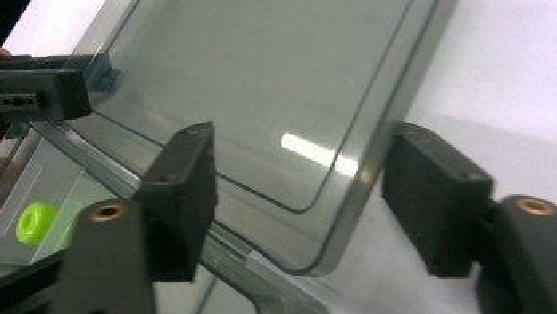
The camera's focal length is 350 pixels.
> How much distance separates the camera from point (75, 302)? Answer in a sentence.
In this image, the depth of point (75, 302) is roughly 4.5 centimetres.
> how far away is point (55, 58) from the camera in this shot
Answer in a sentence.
The z-distance from the camera to point (55, 58) is 21.1 centimetres.
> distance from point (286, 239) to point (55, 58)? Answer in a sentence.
The actual distance between point (286, 239) and point (55, 58) is close to 19.3 centimetres.
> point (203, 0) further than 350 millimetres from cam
Nope
